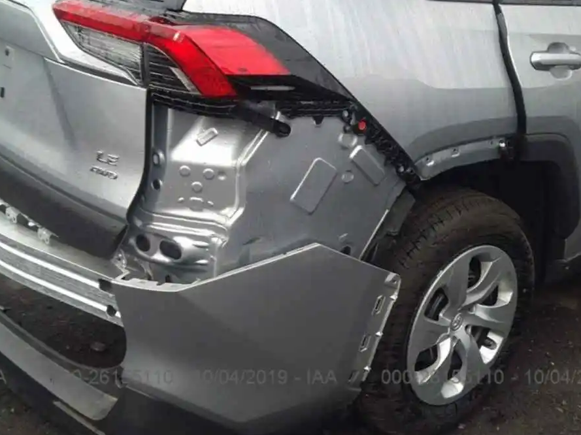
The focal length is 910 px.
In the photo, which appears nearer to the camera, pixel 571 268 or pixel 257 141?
pixel 257 141

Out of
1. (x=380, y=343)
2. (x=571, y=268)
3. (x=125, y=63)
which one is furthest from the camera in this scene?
(x=571, y=268)

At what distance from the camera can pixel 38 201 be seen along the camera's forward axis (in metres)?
2.40

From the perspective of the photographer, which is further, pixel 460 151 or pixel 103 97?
pixel 460 151

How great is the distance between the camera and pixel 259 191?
7.05 ft

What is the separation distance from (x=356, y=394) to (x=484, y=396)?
2.10 feet

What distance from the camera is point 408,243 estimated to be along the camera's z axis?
254 centimetres

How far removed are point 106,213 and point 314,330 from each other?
0.60 m

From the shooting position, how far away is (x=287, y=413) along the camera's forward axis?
245cm

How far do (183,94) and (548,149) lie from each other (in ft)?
4.29

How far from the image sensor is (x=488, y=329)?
295cm

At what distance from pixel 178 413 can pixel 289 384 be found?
0.29 m

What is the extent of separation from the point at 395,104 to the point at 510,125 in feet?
1.64

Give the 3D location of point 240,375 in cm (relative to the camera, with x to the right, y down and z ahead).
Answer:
(-12, 39, 231)

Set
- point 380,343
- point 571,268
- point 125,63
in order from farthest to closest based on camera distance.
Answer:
point 571,268 → point 380,343 → point 125,63

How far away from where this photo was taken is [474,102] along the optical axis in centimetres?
256

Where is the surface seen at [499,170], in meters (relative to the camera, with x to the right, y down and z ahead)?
(0.67, -0.15, 2.86)

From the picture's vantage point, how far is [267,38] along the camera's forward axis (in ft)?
6.93

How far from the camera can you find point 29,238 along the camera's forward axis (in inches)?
100.0

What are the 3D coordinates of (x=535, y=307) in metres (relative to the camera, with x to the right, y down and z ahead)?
(1.03, 0.38, 3.79)

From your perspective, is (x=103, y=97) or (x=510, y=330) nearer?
(x=103, y=97)

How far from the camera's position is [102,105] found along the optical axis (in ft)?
7.16

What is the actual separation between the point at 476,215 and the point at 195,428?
1.00 meters
